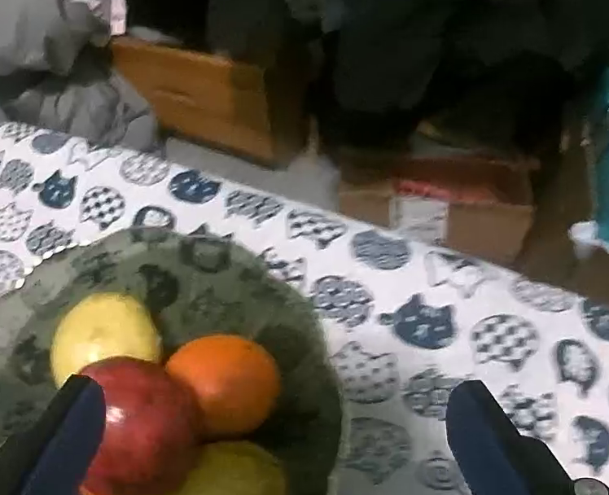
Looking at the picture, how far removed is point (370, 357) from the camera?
0.29 m

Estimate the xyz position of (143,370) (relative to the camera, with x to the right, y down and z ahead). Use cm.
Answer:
(-6.9, 5.4, 20.6)

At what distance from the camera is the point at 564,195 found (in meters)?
0.53

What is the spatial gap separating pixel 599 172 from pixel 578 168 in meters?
0.07

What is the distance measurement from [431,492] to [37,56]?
734 mm

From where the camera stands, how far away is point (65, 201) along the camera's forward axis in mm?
381

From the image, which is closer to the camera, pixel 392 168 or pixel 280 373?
pixel 280 373

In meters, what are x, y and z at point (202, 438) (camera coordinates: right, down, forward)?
(-0.048, 0.091, 0.224)

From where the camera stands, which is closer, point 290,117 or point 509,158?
point 509,158

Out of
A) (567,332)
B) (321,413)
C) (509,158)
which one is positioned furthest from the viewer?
(509,158)

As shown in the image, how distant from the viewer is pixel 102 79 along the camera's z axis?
810mm

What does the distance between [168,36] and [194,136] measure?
0.652 feet

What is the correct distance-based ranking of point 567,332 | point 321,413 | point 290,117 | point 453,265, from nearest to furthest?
1. point 321,413
2. point 567,332
3. point 453,265
4. point 290,117

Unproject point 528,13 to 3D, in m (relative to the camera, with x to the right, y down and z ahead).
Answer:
(0.239, -0.245, 0.451)

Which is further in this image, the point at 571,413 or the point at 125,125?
the point at 125,125

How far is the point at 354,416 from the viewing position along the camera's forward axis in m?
0.28

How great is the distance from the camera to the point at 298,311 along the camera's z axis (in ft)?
0.97

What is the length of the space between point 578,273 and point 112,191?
1.428 feet

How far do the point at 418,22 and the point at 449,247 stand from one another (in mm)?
324

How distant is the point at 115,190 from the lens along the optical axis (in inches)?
14.82

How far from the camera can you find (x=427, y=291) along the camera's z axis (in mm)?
312

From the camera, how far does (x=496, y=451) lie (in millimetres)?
88

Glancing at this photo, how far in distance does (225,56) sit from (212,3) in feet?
0.67
